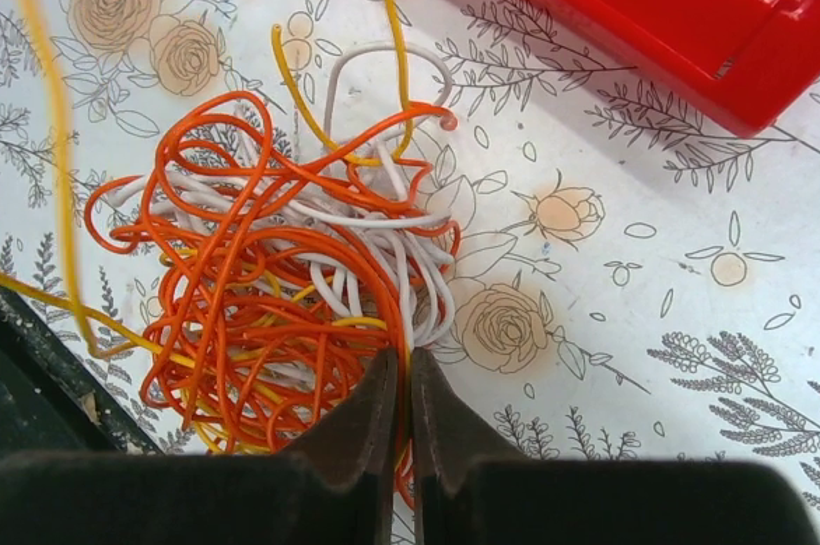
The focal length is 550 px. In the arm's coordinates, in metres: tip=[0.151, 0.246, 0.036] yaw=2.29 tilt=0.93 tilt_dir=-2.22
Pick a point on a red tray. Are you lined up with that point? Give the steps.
Red tray: at (738, 28)
Where the gripper would land, going straight down: (426, 356)
Gap right in the image ≈ 0.077 m
Gap up in the image ≈ 0.075 m
Image right, in the arm's axes = (cos(yaw), sin(yaw)) = (cos(2.29), sin(2.29)) = (-0.659, 0.752)
Image up, in the arm's axes = (-sin(yaw), cos(yaw)) = (-0.752, -0.659)
Move = gap right × image right + gap up × image up = 0.077 × (-0.659, 0.752) + 0.075 × (-0.752, -0.659) = (-0.107, 0.008) m
Target = tip + move = (0.151, 0.246) + (-0.107, 0.008) = (0.044, 0.254) m
Distance to move = √((-0.107)² + 0.008²) = 0.107 m
Lined up (within 0.02 m)? 0.107 ≥ 0.02, so no
